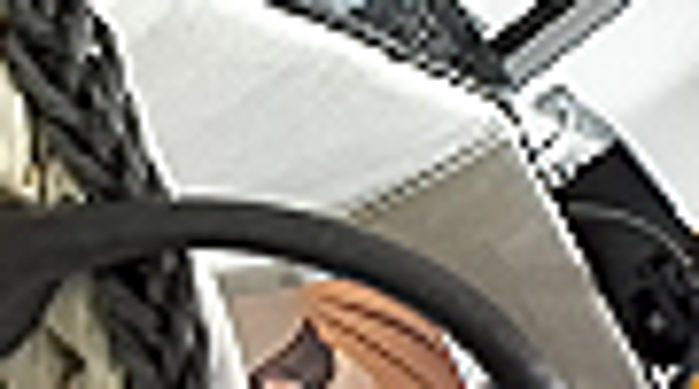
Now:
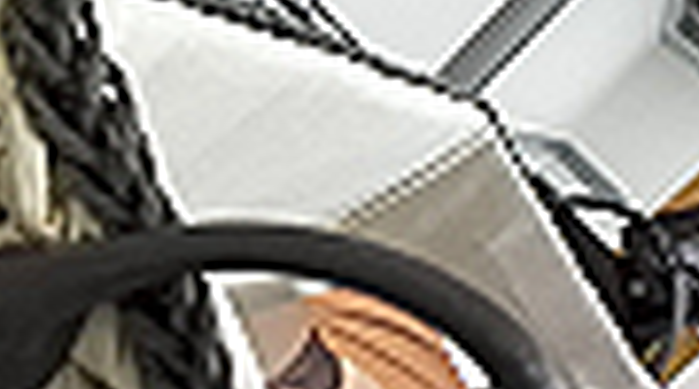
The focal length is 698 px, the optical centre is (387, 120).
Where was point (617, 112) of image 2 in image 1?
[681, 115]
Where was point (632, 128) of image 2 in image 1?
[694, 133]
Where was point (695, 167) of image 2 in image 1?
out of view
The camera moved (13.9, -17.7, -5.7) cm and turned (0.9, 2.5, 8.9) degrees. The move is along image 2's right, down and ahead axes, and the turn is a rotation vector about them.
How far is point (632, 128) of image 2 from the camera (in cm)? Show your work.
In image 1: (694, 133)
Lens distortion: small
Corrected for the turn = (694, 133) rotated by (-0.9, -2.5, -8.9) degrees = (658, 99)
Shift in y = 99 - 128 = -29 px
Pixels from centre = 99 - 120 = -21 px
Depth = (focal length · move down - pixels from centre · move ahead) / shift = (698 · (-17.7) - (-21) · (-5.7)) / (-29) = (-12354.6 - 119.7) / (-29) = -12474.3 / (-29) = 430.1 cm
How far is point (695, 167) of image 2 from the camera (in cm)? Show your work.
In image 1: out of view, so can't triangulate
Depth ≈ 418.4 cm
